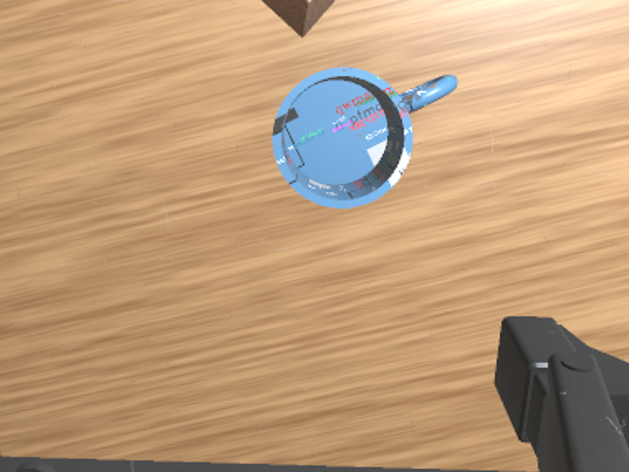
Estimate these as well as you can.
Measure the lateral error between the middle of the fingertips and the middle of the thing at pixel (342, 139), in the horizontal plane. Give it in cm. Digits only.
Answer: 4.0
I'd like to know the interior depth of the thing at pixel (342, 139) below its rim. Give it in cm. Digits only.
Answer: 6.5
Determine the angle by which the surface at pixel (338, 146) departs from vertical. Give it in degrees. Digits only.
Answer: 90
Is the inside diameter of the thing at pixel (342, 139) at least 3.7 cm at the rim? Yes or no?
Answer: Yes
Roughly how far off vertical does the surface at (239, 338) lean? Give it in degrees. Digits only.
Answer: 90
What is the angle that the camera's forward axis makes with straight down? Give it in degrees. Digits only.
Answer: 11
